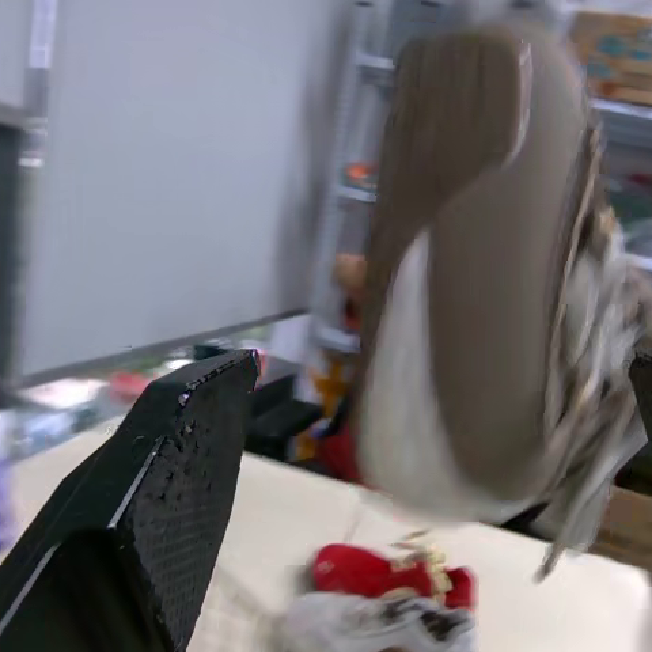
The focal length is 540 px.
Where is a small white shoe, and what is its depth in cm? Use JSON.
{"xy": [325, 621], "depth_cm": 45.2}
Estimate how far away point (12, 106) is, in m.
0.753
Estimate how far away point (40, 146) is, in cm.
79.3
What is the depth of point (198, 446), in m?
0.075
